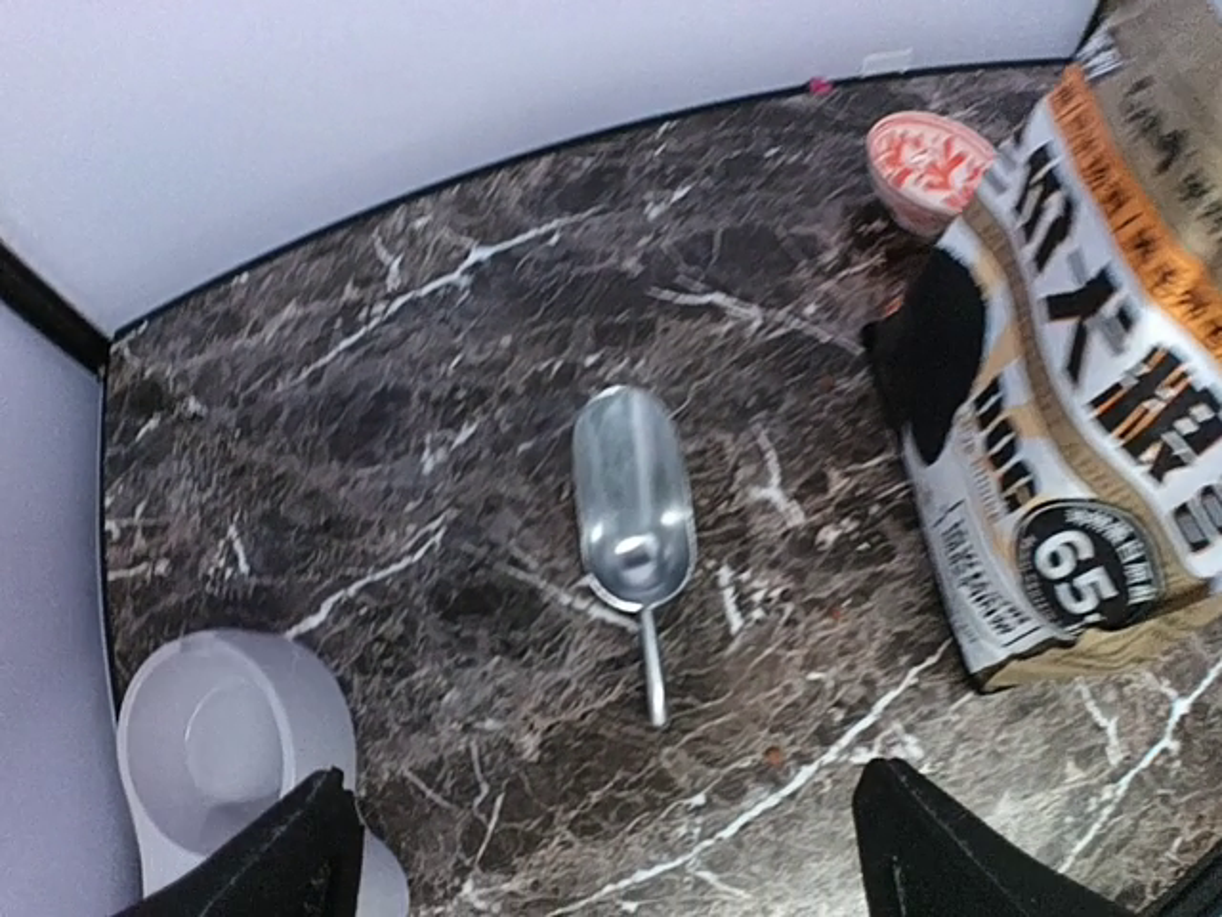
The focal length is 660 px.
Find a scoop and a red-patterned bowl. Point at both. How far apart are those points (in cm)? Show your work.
Scoop: at (631, 476), depth: about 33.4 cm
Red-patterned bowl: at (930, 161), depth: about 44.6 cm
Offset across the image: about 35.6 cm
Depth offset = 44.6 - 33.4 = 11.2 cm
Total distance = sqrt(offset across the image^2 + depth offset^2) = sqrt(35.6^2 + 11.2^2) = 37.3 cm
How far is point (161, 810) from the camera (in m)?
0.293
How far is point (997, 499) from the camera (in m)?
0.240
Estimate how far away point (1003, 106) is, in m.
0.511
